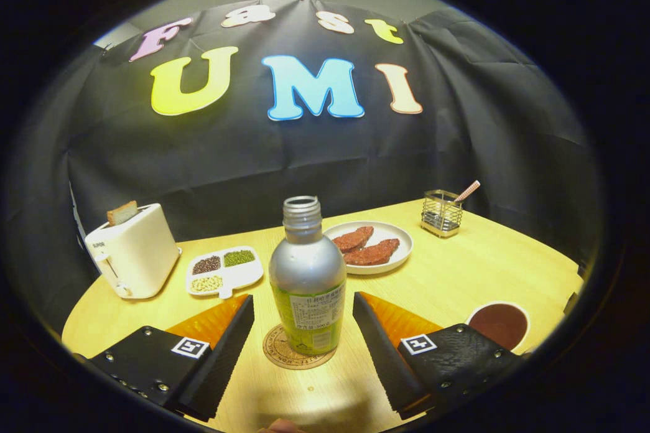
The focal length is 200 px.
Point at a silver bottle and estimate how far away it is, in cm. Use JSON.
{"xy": [308, 277], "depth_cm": 12.8}
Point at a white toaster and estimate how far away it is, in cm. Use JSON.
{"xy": [134, 251], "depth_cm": 24.8}
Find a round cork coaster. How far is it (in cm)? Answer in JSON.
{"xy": [295, 358], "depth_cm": 17.6}
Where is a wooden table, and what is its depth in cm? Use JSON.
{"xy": [459, 277], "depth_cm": 25.9}
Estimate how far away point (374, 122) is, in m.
0.62
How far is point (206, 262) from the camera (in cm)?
39.1
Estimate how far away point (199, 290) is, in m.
0.29
